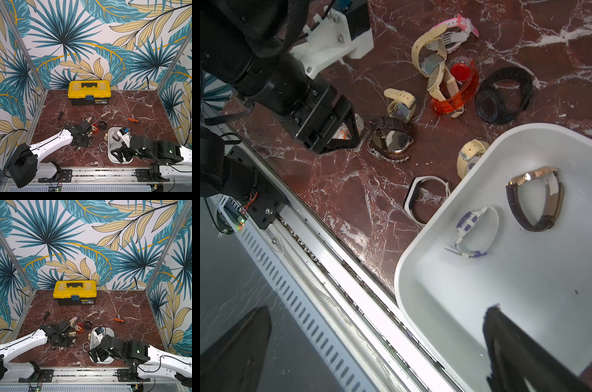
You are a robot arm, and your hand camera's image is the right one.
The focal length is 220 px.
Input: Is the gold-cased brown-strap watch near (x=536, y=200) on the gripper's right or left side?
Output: right
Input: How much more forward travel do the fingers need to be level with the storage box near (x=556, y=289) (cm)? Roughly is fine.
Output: approx. 11 cm
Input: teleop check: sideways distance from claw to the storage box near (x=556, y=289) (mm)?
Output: right by 201 mm
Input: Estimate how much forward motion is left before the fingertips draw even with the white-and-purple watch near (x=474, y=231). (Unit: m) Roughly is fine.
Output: approx. 0.17 m
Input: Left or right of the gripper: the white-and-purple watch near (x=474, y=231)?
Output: right
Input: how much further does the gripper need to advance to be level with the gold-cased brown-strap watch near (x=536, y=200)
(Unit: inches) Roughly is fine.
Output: approx. 7 in
